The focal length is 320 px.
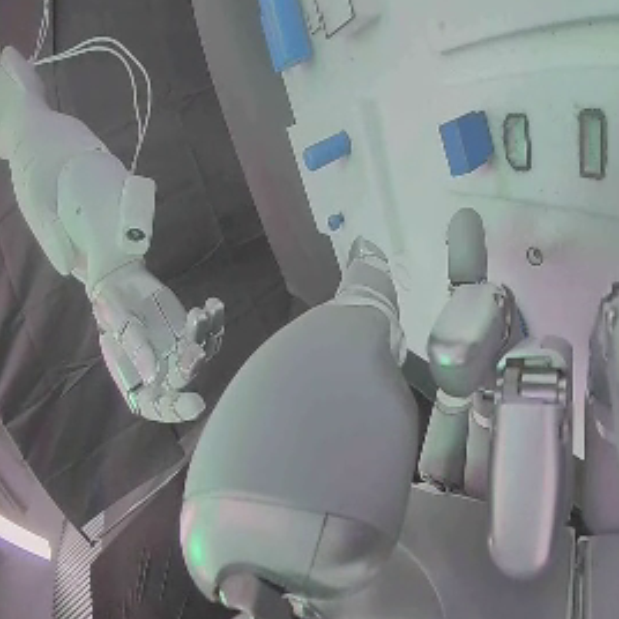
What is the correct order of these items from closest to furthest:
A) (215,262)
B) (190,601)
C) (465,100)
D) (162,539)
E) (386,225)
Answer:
(465,100), (386,225), (190,601), (162,539), (215,262)

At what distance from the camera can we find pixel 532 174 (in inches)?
4.55

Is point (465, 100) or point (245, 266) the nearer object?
point (465, 100)

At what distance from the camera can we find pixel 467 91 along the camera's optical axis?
0.13 metres

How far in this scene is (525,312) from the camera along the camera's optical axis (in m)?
0.16

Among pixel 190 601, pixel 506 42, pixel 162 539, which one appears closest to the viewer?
pixel 506 42

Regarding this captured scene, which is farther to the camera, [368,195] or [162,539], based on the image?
[162,539]

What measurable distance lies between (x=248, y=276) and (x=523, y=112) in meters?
1.24

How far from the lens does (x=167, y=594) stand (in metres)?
0.80

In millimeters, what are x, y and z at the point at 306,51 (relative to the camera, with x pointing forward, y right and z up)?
(244, -14, 179)

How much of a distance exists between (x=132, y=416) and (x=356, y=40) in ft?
4.04

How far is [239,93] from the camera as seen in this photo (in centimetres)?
49.8

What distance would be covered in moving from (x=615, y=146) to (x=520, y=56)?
55mm

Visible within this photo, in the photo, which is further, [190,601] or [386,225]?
[190,601]

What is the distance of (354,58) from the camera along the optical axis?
0.675 ft

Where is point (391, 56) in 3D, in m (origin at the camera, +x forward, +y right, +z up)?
(0.173, 0.045, 0.132)

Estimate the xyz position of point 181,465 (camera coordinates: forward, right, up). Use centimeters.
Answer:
(119.5, -54.0, -48.6)

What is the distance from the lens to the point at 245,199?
1.19 meters

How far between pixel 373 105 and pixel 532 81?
0.13 m

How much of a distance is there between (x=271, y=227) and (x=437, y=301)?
1.574ft

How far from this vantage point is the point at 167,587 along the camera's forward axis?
817 millimetres

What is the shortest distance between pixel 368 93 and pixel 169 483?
4.247 ft

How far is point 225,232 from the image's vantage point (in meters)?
1.19
